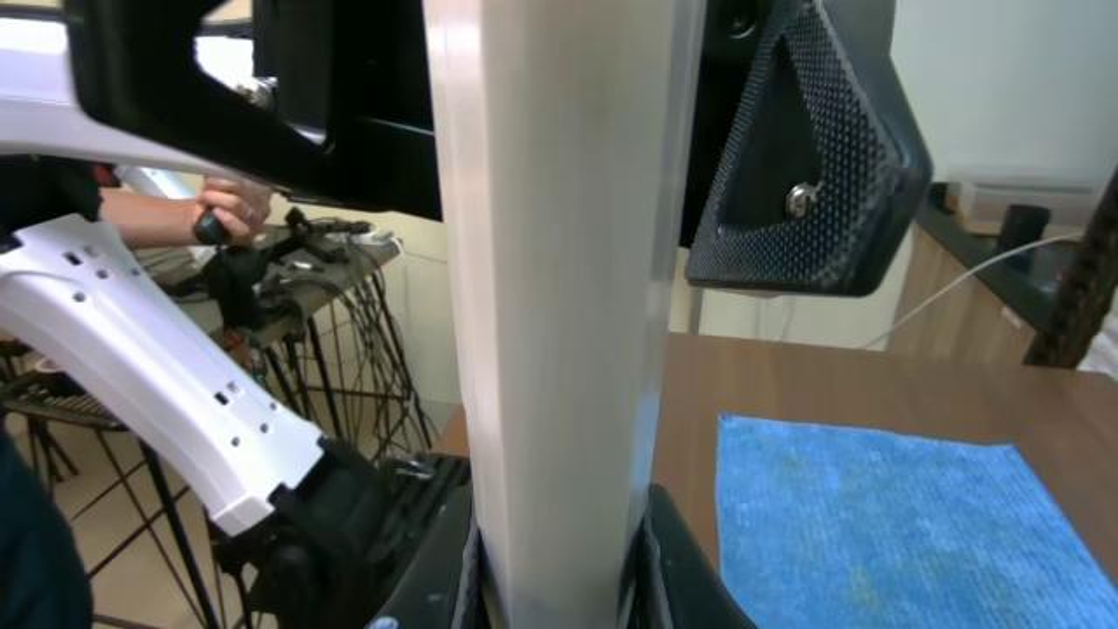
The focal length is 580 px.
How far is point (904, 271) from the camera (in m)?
1.353
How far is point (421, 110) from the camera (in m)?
0.131
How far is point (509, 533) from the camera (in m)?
0.074
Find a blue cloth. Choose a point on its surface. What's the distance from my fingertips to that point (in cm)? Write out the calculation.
Where the fingertips would meet: at (556, 495), depth ≈ 9.9 cm
Blue cloth: at (891, 530), depth ≈ 51.6 cm
Ahead = object depth − fingertip depth = 51.6 − 9.9 = 41.7 cm
Right of the fingertips ≈ 30.5 cm
Down from the fingertips ≈ 16.1 cm
Total distance = √(ahead² + right² + down²) = √(41.7² + 30.5² + 16.1²) = 54.1 cm
